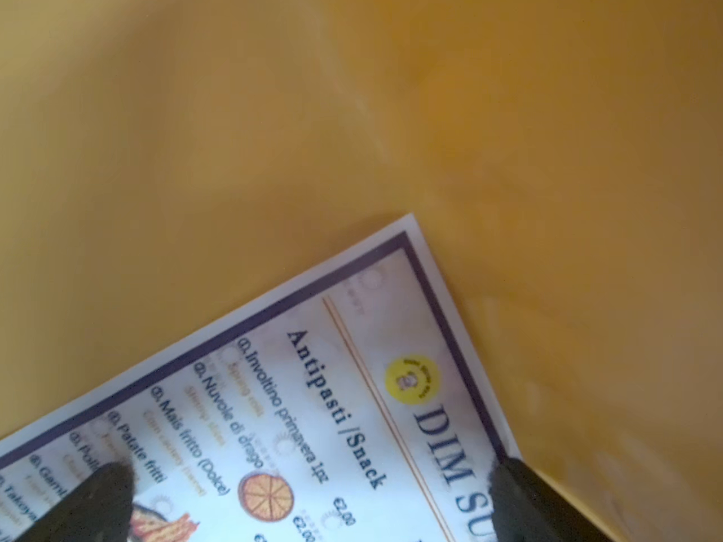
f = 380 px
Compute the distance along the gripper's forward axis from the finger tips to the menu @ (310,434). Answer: around 0.8 centimetres
